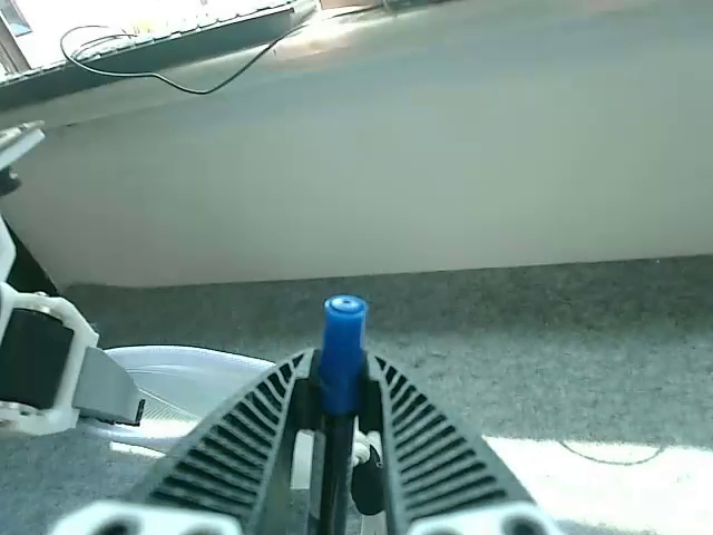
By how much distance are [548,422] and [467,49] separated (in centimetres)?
30.3

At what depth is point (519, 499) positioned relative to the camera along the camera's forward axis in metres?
0.080

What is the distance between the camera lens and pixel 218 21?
0.457 meters

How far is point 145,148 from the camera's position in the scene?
57.0 cm

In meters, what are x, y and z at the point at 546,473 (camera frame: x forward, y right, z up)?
(0.352, 0.124, -0.143)

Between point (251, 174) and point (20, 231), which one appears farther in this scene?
point (20, 231)

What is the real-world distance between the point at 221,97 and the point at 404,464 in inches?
19.14

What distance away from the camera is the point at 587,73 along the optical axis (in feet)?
1.315

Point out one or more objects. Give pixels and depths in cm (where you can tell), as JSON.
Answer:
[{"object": "wall", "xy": [389, 166], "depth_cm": 50.3}, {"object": "blue pen", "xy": [344, 339], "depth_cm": 11.3}, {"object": "pouch", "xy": [191, 368]}]

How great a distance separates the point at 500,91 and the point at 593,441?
286mm

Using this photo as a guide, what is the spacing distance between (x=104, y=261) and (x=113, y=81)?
0.303m

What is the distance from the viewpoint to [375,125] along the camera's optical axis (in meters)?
0.478

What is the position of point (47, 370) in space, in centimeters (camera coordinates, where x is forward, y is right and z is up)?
(18.4, -11.7, -3.7)

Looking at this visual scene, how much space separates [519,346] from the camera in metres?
0.449

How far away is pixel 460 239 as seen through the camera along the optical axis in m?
0.535

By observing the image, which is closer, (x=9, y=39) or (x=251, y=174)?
(x=251, y=174)

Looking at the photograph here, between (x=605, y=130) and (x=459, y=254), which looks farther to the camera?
(x=459, y=254)

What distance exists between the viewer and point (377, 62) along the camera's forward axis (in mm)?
440
